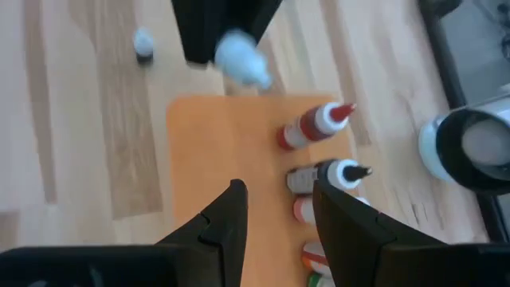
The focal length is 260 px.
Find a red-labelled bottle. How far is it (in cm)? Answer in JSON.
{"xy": [323, 120], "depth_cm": 24.1}
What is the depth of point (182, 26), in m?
0.108
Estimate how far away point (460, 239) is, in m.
0.402
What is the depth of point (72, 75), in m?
0.260
